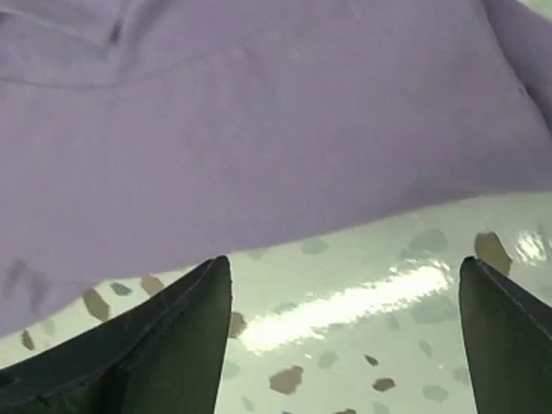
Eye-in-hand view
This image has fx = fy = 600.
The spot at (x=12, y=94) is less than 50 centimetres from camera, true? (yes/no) Yes
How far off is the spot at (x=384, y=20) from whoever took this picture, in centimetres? 21.5 centimetres
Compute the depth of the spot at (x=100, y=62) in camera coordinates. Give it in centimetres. 27.6 centimetres
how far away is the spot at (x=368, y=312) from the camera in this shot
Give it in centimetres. 25.1 centimetres
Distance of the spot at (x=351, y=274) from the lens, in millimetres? 249 millimetres
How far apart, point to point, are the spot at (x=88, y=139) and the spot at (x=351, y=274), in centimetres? 14.0 centimetres
